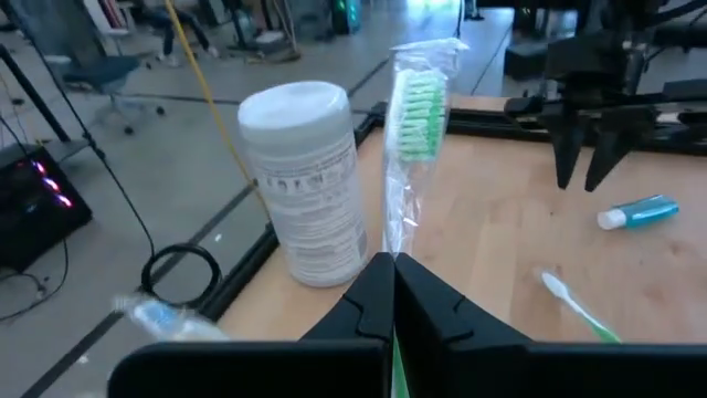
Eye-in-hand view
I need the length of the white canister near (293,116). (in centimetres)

~22.1 cm

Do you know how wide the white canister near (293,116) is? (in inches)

~3.7 in

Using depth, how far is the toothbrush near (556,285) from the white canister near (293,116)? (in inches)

~12.5 in

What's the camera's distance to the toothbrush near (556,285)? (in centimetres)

~37.4 cm

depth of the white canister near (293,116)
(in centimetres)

~30.2 cm

